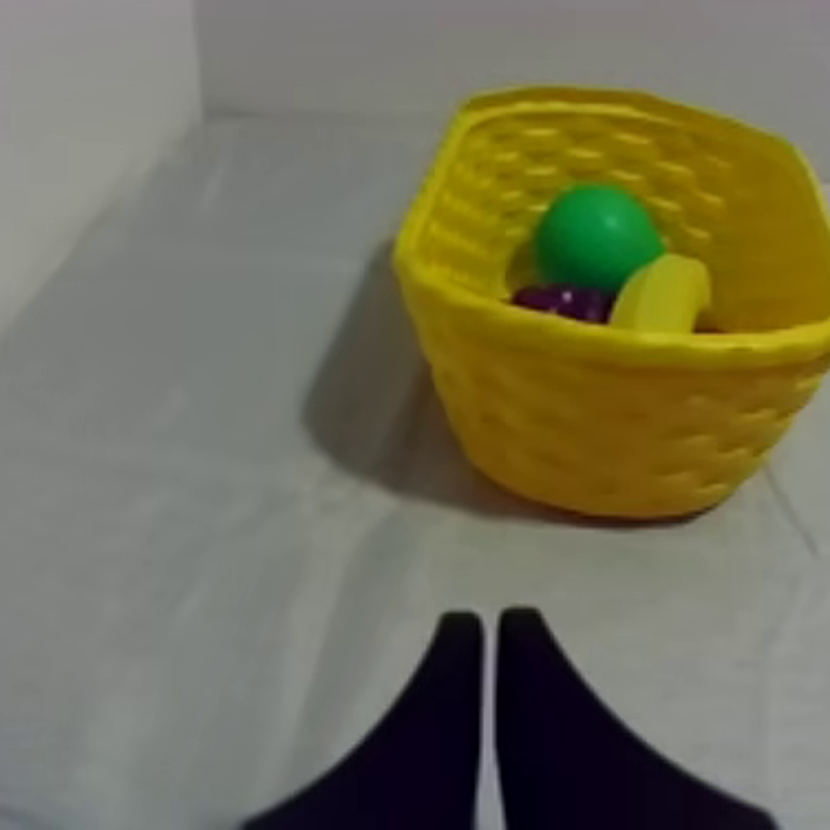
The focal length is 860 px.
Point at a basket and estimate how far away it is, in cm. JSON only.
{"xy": [616, 422], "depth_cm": 30.8}
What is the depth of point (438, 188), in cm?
37.4
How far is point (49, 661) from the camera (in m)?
0.30
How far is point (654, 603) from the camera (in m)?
0.33
